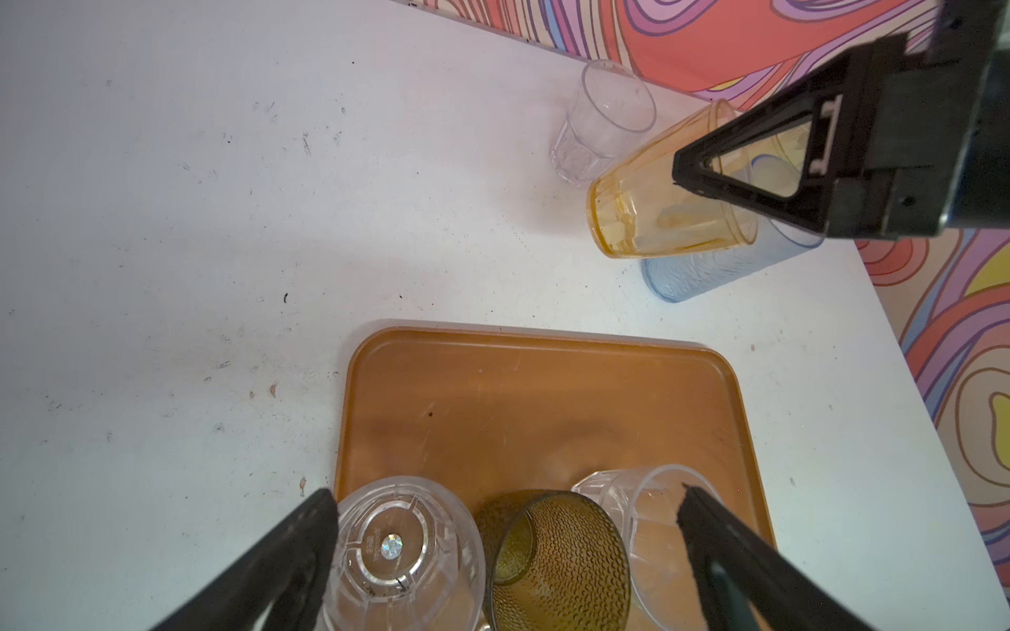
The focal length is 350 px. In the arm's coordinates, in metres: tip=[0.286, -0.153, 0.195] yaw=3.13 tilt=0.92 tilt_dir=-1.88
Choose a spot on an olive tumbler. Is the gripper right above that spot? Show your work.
Olive tumbler: at (557, 551)
Where the gripper would land: (437, 494)
Error right in the picture ≈ 0.092 m
Error up in the picture ≈ -0.037 m
Picture right, in the arm's axes = (cos(yaw), sin(yaw)) = (cos(3.13), sin(3.13)) = (-1.000, 0.012)
Picture up, in the arm's axes = (-sin(yaw), cos(yaw)) = (-0.012, -1.000)
Move = error right * picture right + error up * picture up = 0.092 * (-1.000, 0.012) + (-0.037) * (-0.012, -1.000) = (-0.092, 0.038) m
Goal = tip + move = (0.286, -0.153) + (-0.092, 0.038) = (0.194, -0.115) m
Distance to move = sqrt((-0.092)^2 + 0.038^2) = 0.100 m
Lined up (within 0.02 m)? 0.100 >= 0.02, so no
